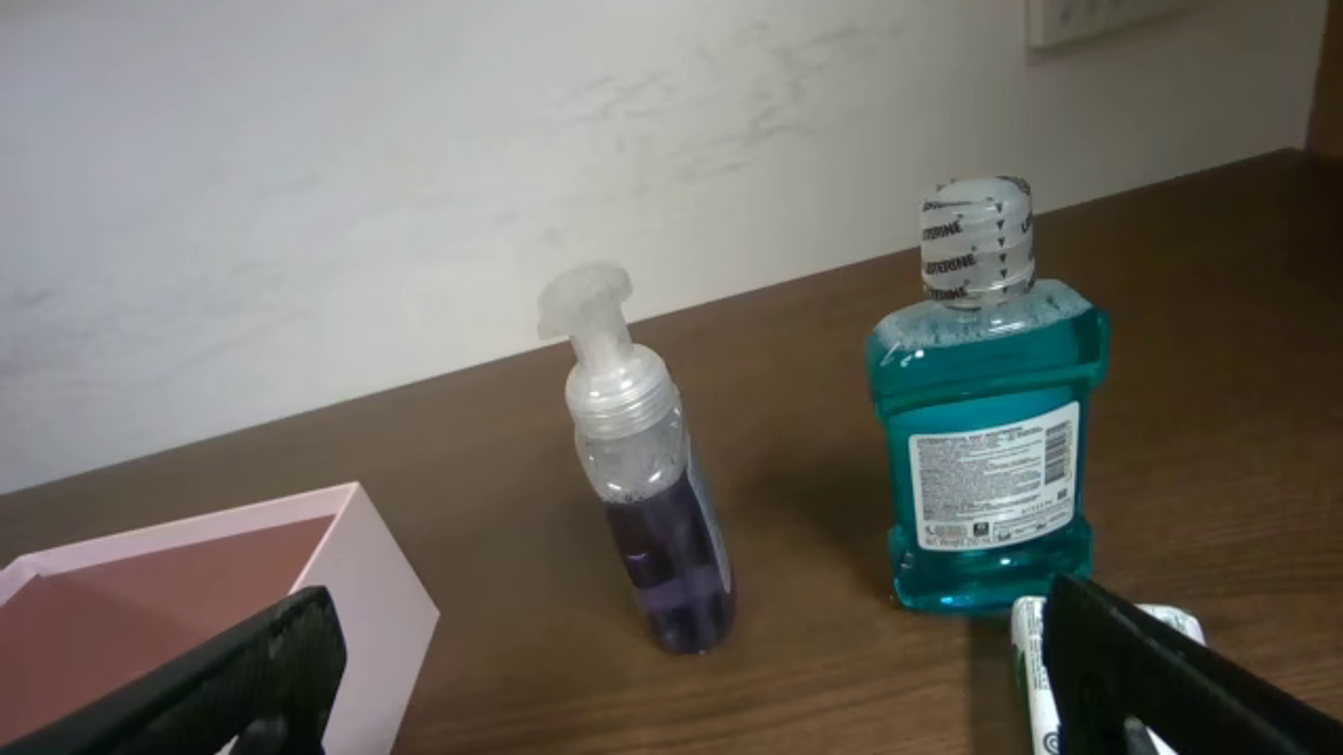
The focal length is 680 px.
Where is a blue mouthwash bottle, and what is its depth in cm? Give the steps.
Position in the image: (987, 357)
Endpoints: (871, 395), (1088, 395)
Size in the image = 1088 - 871 = 217 px
Actual size ≈ 7.0 cm
Depth = focal length * actual size / size in the image = 680 * 7.0 / 217 = 21.9 cm
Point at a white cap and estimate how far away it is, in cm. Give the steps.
Position in the image: (617, 389)
Endpoints: (569, 270), (635, 431)
Size in the image = sqrt((635 - 569)^2 + (431 - 270)^2) = 174 px
Actual size ≈ 6.5 cm
Depth = focal length * actual size / size in the image = 680 * 6.5 / 174 = 25.4 cm
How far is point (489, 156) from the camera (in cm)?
55.4
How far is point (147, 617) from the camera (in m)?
0.355
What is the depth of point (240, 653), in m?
0.071
